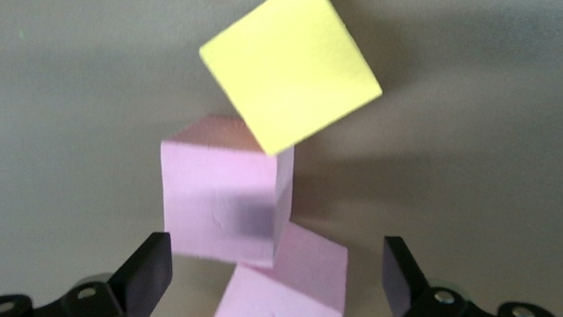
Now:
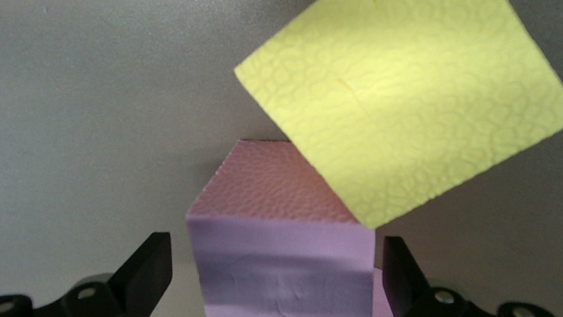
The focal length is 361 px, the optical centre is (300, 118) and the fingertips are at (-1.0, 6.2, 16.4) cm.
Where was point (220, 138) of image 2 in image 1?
[190, 112]
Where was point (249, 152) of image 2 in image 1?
[209, 121]
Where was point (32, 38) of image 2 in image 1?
[67, 28]
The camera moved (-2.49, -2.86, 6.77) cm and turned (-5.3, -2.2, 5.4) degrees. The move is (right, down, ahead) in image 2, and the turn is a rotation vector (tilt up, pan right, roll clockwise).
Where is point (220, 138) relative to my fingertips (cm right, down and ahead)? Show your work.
Same point in image 1: (190, 112)
Lens distortion: small
With the camera's turn undone = (190, 112) rotated by (5.3, 2.2, -5.4) degrees = (203, 88)
Shift in y = 88 - 138 = -50 px
Pixels from centre = 88 - 118 = -30 px
Depth = (focal length * move down - pixels from centre * move ahead) / shift = (361 * (-2.86) - (-30) * 6.77) / (-50) = (-1032.46 - (-203.1)) / (-50) = -829.36 / (-50) = 16.6 cm
Right of the camera = (x - centre x) * depth / focal length = (220 - 300) * 16.6 / 361 = -3.7 cm
Down from the camera = (y - centre y) * depth / focal length = (138 - 118) * 16.6 / 361 = 0.9 cm
Offset = (right, down, depth) - fingertips = (-3.7, 0.9, 16.6) - (-1.0, 6.2, 16.4) = (-2.7, -5.3, 0.2) cm
Between the fingers? no
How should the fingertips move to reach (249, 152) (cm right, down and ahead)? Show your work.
Same point in image 1: (209, 121)
Lens distortion: small
With the camera's turn undone = (209, 121) rotated by (5.3, 2.2, -5.4) degrees = (223, 96)
Shift in y = 96 - 152 = -56 px
Pixels from centre = 96 - 118 = -22 px
Depth = (focal length * move down - pixels from centre * move ahead) / shift = (361 * (-2.86) - (-22) * 6.77) / (-56) = (-1032.46 - (-148.94)) / (-56) = -883.52 / (-56) = 15.8 cm
Right of the camera = (x - centre x) * depth / focal length = (249 - 300) * 15.8 / 361 = -2.2 cm
Down from the camera = (y - centre y) * depth / focal length = (152 - 118) * 15.8 / 361 = 1.5 cm
Offset = (right, down, depth) - fingertips = (-2.2, 1.5, 15.8) - (-1.0, 6.2, 16.4) = (-1.2, -4.7, -0.6) cm
Between the fingers? no
